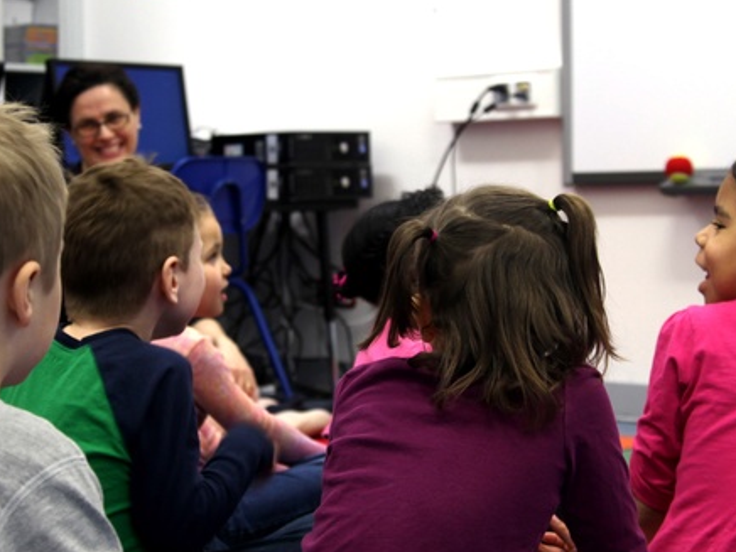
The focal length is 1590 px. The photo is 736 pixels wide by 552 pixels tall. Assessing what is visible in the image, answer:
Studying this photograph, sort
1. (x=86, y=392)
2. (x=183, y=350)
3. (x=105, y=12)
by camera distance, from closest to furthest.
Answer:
(x=86, y=392) → (x=183, y=350) → (x=105, y=12)

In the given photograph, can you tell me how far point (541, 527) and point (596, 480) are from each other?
75mm

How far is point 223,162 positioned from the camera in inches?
187

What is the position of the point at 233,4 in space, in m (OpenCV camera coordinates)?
(-0.50, -1.01, 5.94)

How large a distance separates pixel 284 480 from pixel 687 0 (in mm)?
2711

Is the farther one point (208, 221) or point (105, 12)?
point (105, 12)

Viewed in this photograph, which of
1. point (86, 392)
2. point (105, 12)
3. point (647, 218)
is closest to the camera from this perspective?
point (86, 392)

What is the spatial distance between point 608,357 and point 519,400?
0.15 meters

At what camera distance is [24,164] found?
1.12 metres

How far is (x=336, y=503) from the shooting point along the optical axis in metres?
1.54

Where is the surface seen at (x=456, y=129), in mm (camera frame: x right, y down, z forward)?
(289, -480, 5227)

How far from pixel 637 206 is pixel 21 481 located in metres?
3.88

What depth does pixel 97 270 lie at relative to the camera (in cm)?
188

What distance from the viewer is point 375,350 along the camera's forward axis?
202 cm

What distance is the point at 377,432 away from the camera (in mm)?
1555

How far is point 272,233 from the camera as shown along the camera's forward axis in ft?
18.7

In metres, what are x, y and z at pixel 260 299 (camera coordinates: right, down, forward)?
(-0.39, 0.09, 5.78)

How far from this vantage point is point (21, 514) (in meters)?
1.03

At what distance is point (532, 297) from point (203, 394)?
74 cm

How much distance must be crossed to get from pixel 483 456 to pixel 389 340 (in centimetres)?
20

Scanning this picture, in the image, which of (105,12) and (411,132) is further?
(105,12)

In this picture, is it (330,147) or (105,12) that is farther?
(105,12)

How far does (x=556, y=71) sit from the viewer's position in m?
4.93
